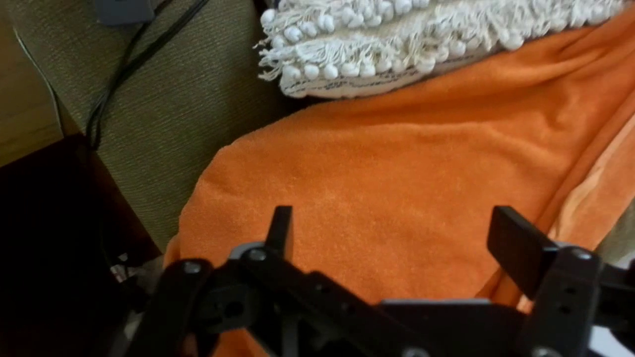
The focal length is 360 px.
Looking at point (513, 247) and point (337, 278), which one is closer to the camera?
point (513, 247)

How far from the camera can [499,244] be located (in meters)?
0.150

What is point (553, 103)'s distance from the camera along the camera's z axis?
0.367m

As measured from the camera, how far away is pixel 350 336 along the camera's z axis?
0.244ft

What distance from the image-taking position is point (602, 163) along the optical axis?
13.65 inches

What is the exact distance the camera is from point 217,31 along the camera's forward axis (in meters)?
0.385

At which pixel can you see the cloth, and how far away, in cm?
[372,168], 37.4 cm

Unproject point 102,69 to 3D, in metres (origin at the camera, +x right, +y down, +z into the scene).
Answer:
(-0.212, -0.108, 0.356)

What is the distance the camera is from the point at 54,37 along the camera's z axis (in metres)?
0.347

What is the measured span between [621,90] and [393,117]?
8.64 inches

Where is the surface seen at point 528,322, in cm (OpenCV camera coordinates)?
(4.4, 3.0, 7.7)

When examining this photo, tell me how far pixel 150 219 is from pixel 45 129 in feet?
2.523

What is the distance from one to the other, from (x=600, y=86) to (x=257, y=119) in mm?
351

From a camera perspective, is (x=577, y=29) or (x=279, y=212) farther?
(x=577, y=29)

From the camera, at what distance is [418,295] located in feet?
1.055

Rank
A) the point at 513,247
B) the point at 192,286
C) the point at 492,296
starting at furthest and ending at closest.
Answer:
1. the point at 492,296
2. the point at 513,247
3. the point at 192,286

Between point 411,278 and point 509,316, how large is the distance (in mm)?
247

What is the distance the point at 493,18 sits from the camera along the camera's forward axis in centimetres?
34.0
